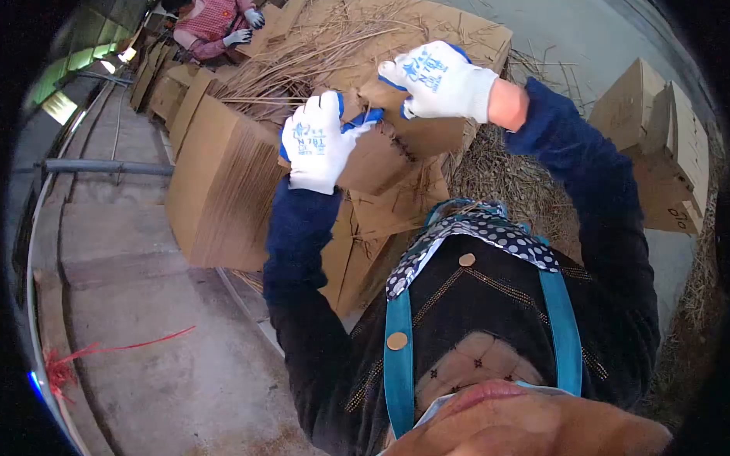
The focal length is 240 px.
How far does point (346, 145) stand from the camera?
286 millimetres

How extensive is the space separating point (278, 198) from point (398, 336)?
0.746 feet

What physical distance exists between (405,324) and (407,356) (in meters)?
0.04

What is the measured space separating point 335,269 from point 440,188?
403 mm

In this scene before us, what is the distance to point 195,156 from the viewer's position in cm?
55.1

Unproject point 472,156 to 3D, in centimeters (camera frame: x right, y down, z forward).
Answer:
(57.4, -38.3, 114.0)

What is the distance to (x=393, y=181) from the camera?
586 mm

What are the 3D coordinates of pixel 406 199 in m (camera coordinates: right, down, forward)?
(0.108, -0.076, 0.619)

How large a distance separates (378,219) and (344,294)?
268 millimetres

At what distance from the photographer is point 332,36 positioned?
0.72 meters

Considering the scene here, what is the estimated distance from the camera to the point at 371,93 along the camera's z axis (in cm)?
25.1

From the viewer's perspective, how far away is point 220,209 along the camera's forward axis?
0.65 metres

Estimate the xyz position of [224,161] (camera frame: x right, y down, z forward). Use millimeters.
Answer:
(-392, -186, 562)

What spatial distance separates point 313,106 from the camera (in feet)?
0.83

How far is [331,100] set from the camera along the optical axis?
0.828 feet

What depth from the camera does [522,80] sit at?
94.1 cm
